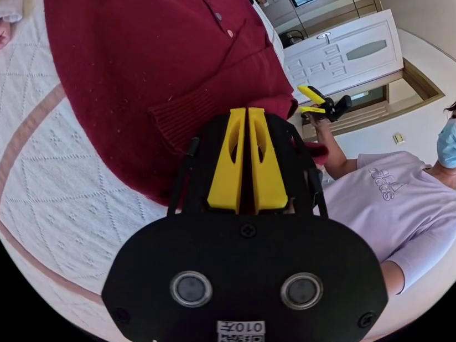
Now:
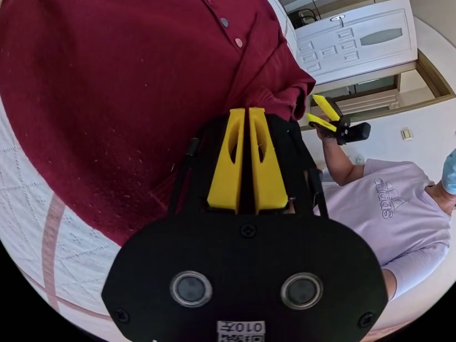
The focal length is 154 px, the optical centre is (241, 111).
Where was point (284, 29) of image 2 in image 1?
[271, 37]
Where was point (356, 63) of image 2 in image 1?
[344, 78]
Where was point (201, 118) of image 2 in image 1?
[197, 73]
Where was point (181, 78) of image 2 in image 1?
[184, 41]
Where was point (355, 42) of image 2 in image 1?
[341, 58]
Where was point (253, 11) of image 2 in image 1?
[243, 17]
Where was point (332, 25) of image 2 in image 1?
[319, 42]
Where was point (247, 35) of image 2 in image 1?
[237, 31]
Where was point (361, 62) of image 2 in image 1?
[348, 77]
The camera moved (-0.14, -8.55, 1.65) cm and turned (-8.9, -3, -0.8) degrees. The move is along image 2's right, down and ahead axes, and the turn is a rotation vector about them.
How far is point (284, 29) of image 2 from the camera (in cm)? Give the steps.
Match in image 1: (271, 37)
Lens distortion: too large to triangulate
Depth by eye: about 55.8 cm
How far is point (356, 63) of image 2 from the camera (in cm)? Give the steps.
Match in image 1: (344, 78)
Lens distortion: too large to triangulate
Depth by eye: about 174.0 cm
